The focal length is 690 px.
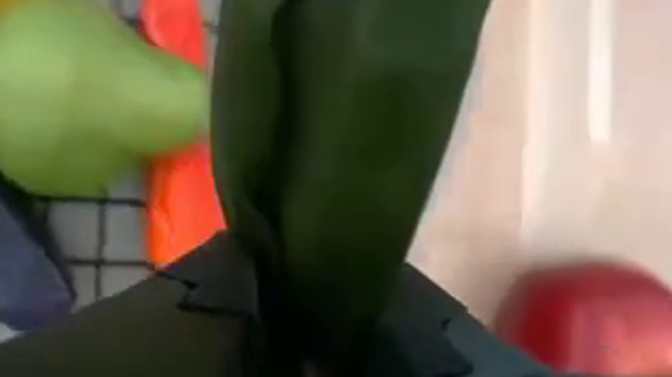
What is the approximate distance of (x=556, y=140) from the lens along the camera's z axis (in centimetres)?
35.6

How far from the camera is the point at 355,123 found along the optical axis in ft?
0.230

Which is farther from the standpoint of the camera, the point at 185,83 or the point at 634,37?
the point at 634,37

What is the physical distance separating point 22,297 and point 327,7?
9.30 inches

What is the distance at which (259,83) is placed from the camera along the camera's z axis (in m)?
0.078

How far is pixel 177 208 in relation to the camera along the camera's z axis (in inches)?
10.75

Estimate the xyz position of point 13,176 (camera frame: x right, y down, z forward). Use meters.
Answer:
(-0.124, -0.004, 0.245)

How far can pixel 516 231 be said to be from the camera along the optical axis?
354 millimetres

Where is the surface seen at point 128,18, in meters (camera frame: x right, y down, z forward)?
(-0.094, -0.077, 0.293)

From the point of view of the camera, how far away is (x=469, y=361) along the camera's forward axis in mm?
68

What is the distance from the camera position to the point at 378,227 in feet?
0.248

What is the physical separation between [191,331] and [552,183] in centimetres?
31.7

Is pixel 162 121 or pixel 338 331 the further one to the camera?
pixel 162 121

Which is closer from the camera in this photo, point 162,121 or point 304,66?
point 304,66

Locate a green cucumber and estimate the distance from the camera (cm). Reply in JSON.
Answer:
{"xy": [374, 7], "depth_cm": 6.5}

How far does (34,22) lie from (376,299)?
0.192 m

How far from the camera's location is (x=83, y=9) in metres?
0.232

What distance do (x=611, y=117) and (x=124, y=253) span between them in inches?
9.76
